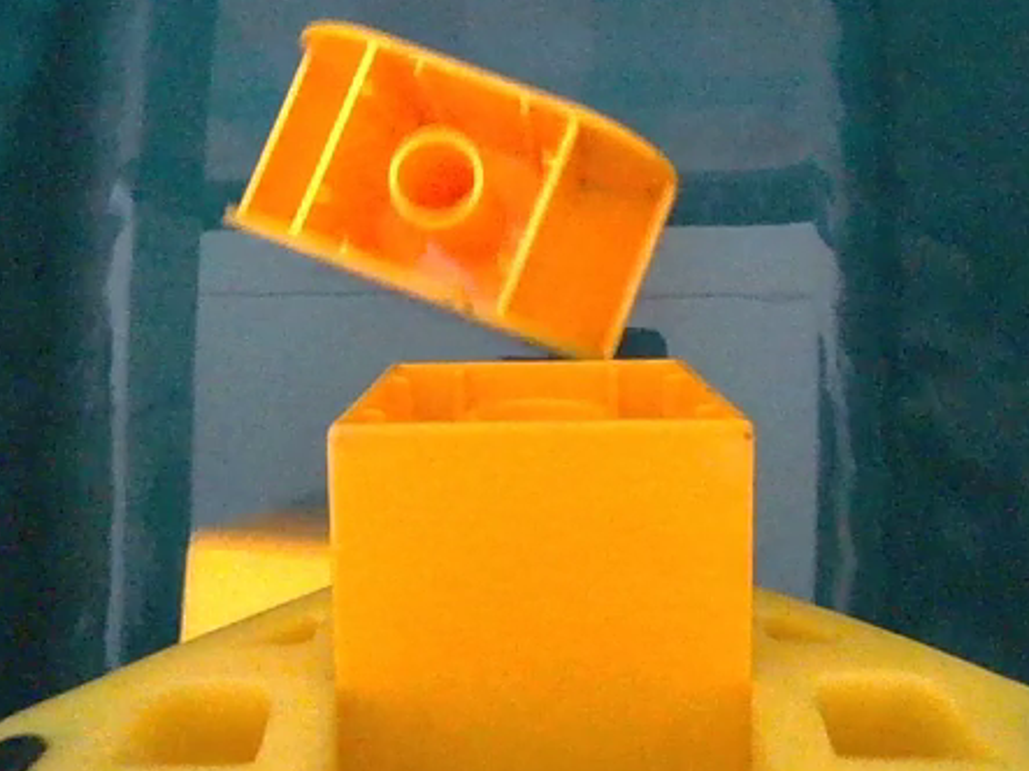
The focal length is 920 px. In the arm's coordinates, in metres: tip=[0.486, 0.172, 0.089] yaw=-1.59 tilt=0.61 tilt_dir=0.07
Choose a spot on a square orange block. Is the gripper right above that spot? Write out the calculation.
Square orange block: at (540, 616)
Spot straight below the gripper: (542, 637)
Gap right in the picture ~ 0.002 m
Gap up in the picture ~ 0.008 m
Picture right, in the arm's axes = (cos(yaw), sin(yaw)) = (cos(-1.59), sin(-1.59)) = (-0.019, -1.000)
Picture up, in the arm's axes = (-sin(yaw), cos(yaw)) = (1.000, -0.019)
Move = gap right * picture right + gap up * picture up = 0.002 * (-0.019, -1.000) + 0.008 * (1.000, -0.019) = (0.008, -0.002) m
Goal = tip + move = (0.486, 0.172) + (0.008, -0.002) = (0.494, 0.170) m
Length of the move = sqrt(0.008**2 + (-0.002)**2) = 0.008 m
Lined up (within 0.02 m)? 0.008 < 0.02, so yes
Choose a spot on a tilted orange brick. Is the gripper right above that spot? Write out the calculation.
Tilted orange brick: at (458, 210)
Spot straight below the gripper: (542, 637)
Gap right in the picture ~ -0.012 m
Gap up in the picture ~ 0.051 m
Picture right, in the arm's axes = (cos(yaw), sin(yaw)) = (cos(-1.59), sin(-1.59)) = (-0.019, -1.000)
Picture up, in the arm's axes = (-sin(yaw), cos(yaw)) = (1.000, -0.019)
Move = gap right * picture right + gap up * picture up = -0.012 * (-0.019, -1.000) + 0.051 * (1.000, -0.019) = (0.051, 0.011) m
Goal = tip + move = (0.486, 0.172) + (0.051, 0.011) = (0.537, 0.183) m
Length of the move = sqrt(0.051**2 + 0.011**2) = 0.052 m
Lined up (within 0.02 m)? 0.052 >= 0.02, so no
